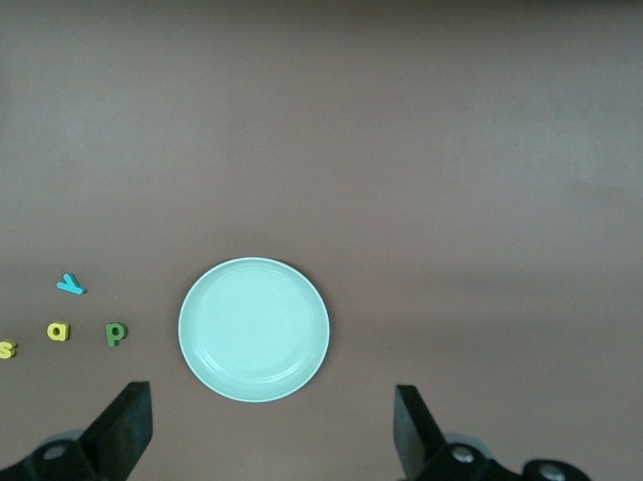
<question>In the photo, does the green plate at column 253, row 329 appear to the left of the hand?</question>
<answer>yes</answer>
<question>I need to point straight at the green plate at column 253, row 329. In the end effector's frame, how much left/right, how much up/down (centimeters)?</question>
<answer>left: 5.4 cm, down: 10.2 cm</answer>
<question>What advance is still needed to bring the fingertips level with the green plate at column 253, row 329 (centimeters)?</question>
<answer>39.0 cm</answer>
